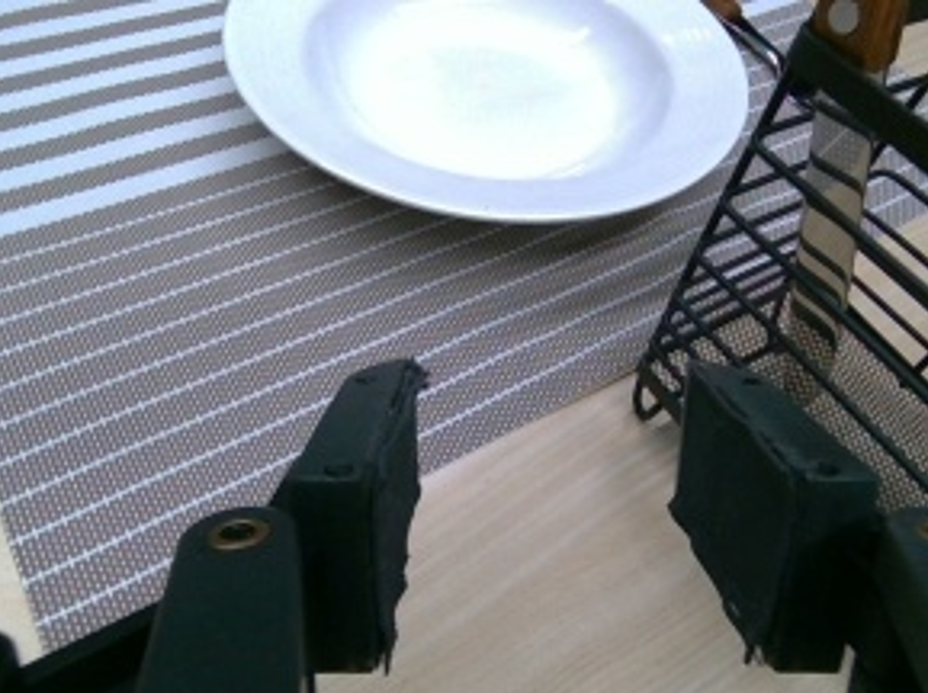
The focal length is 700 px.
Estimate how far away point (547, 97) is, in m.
0.307
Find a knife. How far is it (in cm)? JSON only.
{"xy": [871, 36], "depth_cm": 11.9}
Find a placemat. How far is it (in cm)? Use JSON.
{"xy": [171, 280], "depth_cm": 24.0}
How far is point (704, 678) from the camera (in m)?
0.190
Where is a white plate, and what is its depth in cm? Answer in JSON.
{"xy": [505, 110], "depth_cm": 29.9}
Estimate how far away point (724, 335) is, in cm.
24.6
